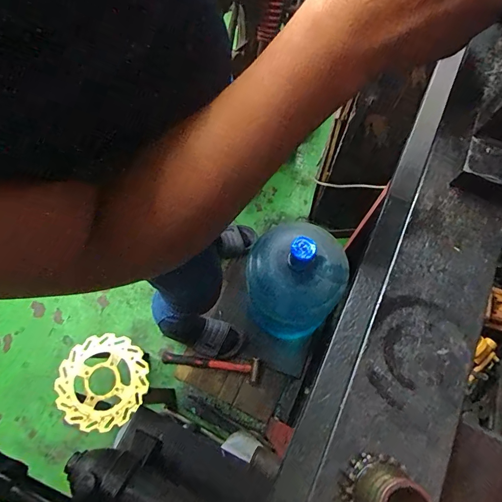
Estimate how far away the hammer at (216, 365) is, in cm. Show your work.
Opposite edges: (162, 362), (258, 371)
Physical size across the line of sight ≈ 30.4 cm
Size in the image = √((258 - 162)² + (371 - 362)²) = 96 px
Focal length ≈ 380 px
Distance from the camera = focal length · physical size / size in the image = 380 · 30.4 / 96 = 120.3 cm
